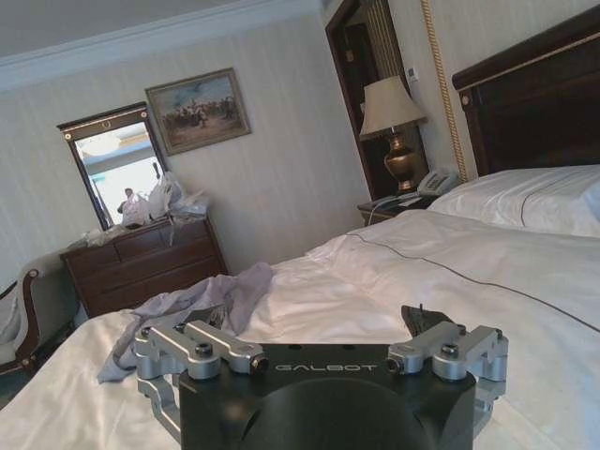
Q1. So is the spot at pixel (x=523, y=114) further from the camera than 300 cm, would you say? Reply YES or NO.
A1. NO.

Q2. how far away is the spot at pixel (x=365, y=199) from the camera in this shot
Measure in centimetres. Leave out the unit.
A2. 373

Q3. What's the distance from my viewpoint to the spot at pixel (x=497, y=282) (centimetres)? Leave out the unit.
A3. 71

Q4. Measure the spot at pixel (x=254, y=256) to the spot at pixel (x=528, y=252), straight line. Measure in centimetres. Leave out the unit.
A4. 296

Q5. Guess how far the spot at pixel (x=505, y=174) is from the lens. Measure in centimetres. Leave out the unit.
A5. 161

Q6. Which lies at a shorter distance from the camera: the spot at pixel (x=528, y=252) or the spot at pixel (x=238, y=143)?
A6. spot at pixel (x=528, y=252)

